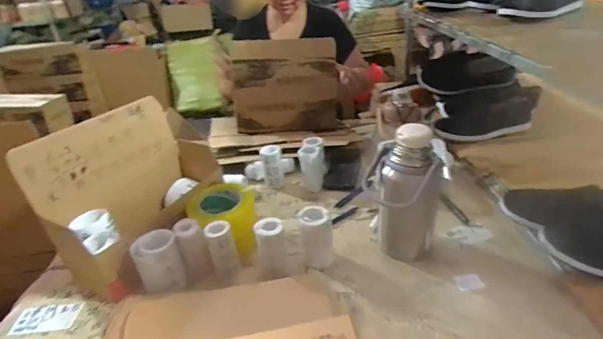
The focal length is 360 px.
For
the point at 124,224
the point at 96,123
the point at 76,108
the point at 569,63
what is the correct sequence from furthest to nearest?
the point at 76,108
the point at 569,63
the point at 124,224
the point at 96,123

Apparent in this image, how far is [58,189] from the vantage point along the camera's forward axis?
609 mm

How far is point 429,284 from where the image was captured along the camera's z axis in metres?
0.602

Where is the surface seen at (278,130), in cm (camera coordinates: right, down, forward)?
(-6.8, -11.8, 108.9)

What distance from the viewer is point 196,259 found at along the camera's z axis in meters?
0.614

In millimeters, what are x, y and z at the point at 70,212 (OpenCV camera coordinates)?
(-429, 80, 674)

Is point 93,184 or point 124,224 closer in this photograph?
point 93,184

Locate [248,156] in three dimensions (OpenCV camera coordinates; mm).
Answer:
(-140, -35, 960)

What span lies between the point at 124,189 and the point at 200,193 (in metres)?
0.177

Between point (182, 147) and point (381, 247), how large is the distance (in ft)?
1.545

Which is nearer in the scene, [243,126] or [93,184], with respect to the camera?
[93,184]

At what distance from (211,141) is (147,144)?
33.1 cm

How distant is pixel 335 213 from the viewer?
2.483 feet

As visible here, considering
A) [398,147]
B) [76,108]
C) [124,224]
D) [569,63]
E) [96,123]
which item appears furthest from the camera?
[76,108]

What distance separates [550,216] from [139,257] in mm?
699

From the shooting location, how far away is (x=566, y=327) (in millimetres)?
501

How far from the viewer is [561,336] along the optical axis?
19.41 inches

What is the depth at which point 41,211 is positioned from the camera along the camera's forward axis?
61.4 cm

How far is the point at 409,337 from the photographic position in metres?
0.515

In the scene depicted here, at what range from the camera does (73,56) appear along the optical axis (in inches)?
59.51

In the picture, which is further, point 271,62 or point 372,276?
point 271,62

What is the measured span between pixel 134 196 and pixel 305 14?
920 mm

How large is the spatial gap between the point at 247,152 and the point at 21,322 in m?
0.575
